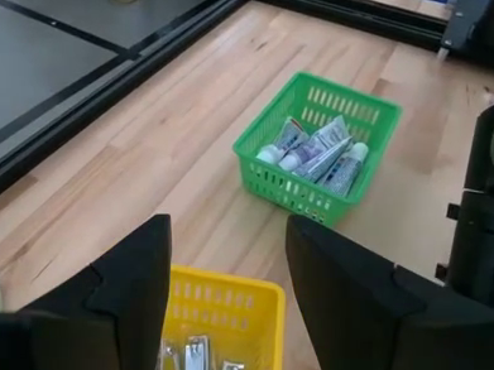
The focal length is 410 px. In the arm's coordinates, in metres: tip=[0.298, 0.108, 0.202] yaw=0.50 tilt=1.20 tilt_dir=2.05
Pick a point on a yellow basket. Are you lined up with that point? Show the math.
Yellow basket: pixel (225, 307)
Going straight down, the gripper lands: below the image
Error right in the image ≈ 0.018 m
Error up in the image ≈ 0.075 m
Image right, in the arm's axes = (cos(yaw), sin(yaw)) = (cos(0.50), sin(0.50)) = (0.878, 0.479)
Image up, in the arm's axes = (-sin(yaw), cos(yaw)) = (-0.479, 0.878)
Move = error right * image right + error up * image up = 0.018 * (0.878, 0.479) + 0.075 * (-0.479, 0.878) = (-0.020, 0.074) m
New position = tip + move = (0.298, 0.108) + (-0.020, 0.074) = (0.278, 0.182) m
Length of the move = sqrt((-0.020)^2 + 0.074^2) = 0.077 m
Lined up (within 0.02 m)? 0.077 >= 0.02, so no
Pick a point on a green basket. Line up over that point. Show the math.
Green basket: pixel (312, 100)
Going straight down, the gripper lands: below the image
Error right in the image ≈ 0.125 m
Error up in the image ≈ 0.315 m
Image right, in the arm's axes = (cos(yaw), sin(yaw)) = (cos(0.50), sin(0.50)) = (0.878, 0.479)
Image up, in the arm's axes = (-sin(yaw), cos(yaw)) = (-0.479, 0.878)
Move = error right * image right + error up * image up = 0.125 * (0.878, 0.479) + 0.315 * (-0.479, 0.878) = (-0.041, 0.336) m
New position = tip + move = (0.298, 0.108) + (-0.041, 0.336) = (0.257, 0.444) m
Length of the move = sqrt((-0.041)^2 + 0.336^2) = 0.338 m
Lined up already (within 0.02 m)? 0.338 >= 0.02, so no
